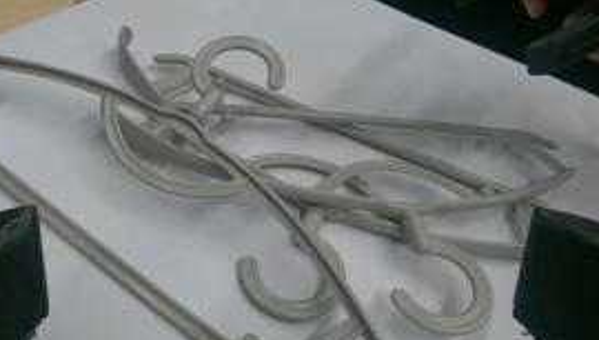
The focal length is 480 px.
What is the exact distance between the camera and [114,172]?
0.316m

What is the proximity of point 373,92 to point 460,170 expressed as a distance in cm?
11.5

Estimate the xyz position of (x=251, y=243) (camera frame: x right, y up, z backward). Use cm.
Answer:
(-3.1, -4.7, -30.3)

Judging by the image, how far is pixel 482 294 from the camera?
0.994 feet

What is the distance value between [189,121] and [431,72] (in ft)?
0.916

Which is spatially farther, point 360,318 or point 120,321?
point 360,318

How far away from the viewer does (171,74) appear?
0.398 metres

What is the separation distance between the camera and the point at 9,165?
0.976ft

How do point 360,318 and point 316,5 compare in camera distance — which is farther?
point 316,5

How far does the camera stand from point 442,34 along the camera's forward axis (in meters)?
0.594

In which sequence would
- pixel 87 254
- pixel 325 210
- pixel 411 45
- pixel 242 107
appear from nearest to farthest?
pixel 87 254, pixel 325 210, pixel 242 107, pixel 411 45

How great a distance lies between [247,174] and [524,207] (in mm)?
216

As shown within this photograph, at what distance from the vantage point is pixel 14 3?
46.6cm

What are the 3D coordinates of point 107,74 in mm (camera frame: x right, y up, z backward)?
(-161, 80, -388)

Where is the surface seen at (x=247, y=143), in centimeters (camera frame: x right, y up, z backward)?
(-4.1, 2.0, -37.2)

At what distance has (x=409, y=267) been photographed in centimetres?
32.3

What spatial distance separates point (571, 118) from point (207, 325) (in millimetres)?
430

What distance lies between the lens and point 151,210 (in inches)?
11.88

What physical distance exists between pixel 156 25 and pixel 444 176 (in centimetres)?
30.3

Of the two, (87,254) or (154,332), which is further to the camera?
(87,254)

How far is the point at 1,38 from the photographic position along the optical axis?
0.389m

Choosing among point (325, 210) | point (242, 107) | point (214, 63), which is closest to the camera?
point (325, 210)

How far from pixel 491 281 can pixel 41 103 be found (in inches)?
13.65
